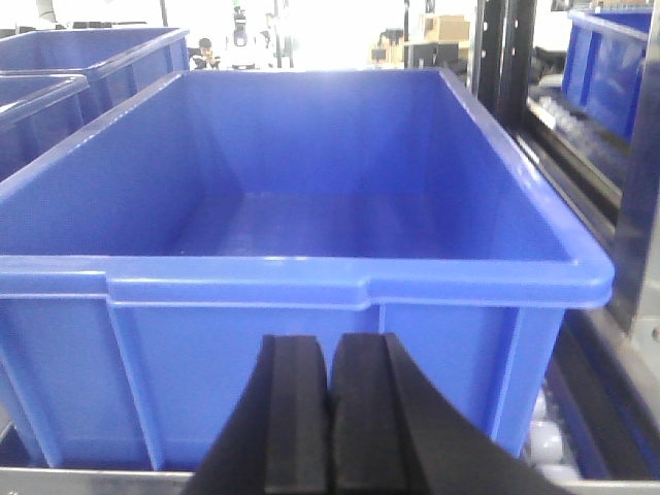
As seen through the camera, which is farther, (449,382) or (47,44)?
(47,44)

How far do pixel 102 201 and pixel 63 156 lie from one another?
0.059 metres

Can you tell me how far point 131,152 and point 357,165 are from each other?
300 millimetres

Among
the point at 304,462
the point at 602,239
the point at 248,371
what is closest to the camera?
the point at 304,462

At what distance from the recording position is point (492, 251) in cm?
38.3

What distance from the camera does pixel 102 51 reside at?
1089 millimetres

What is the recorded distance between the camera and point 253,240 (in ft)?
1.953

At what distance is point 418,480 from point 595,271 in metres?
0.209

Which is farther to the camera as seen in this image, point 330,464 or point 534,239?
point 534,239

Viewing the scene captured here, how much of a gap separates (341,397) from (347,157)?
609 mm

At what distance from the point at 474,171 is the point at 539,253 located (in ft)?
0.533

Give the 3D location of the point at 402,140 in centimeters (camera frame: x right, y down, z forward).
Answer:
(9.6, -11.7, 67.2)

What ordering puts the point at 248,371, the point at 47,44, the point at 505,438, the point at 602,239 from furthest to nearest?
1. the point at 47,44
2. the point at 602,239
3. the point at 505,438
4. the point at 248,371

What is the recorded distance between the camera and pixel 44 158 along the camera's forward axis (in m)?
0.375

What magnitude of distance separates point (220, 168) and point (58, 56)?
650 mm

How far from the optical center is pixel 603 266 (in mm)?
245

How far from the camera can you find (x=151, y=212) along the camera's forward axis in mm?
529

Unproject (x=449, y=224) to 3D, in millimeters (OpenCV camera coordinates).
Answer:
(127, -6, 543)

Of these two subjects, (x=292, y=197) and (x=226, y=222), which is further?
(x=292, y=197)

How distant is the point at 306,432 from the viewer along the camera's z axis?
0.079 m

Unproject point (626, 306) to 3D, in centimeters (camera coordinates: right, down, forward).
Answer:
(24.5, 6.4, 42.7)

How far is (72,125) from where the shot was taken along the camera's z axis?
0.634 metres

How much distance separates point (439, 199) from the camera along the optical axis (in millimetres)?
595
